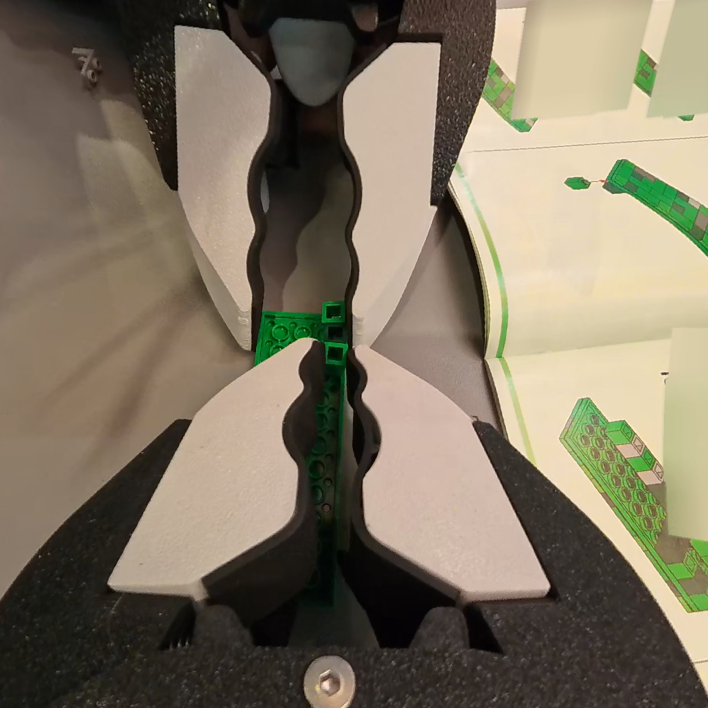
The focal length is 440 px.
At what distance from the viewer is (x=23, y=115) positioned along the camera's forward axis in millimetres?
200

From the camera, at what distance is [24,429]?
5.67 inches

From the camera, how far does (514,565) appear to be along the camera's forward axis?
6.5 cm

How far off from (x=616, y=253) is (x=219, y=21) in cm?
14.8

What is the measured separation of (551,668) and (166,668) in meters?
0.047

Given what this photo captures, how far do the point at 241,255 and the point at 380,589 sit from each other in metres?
0.104

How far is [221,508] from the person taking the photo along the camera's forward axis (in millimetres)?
72

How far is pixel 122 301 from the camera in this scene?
0.166 meters

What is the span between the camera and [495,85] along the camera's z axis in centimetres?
22.1

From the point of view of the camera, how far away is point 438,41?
124 mm

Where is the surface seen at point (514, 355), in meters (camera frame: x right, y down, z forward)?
(0.059, 0.001, 0.165)

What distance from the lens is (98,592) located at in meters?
0.059

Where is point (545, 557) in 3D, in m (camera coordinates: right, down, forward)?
(0.029, 0.031, 0.067)

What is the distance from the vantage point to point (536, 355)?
16.5 cm

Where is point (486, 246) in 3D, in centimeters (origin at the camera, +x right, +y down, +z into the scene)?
(4.8, -3.8, 16.4)

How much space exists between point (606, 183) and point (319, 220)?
11.7 cm

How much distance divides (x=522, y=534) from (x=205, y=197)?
121 millimetres
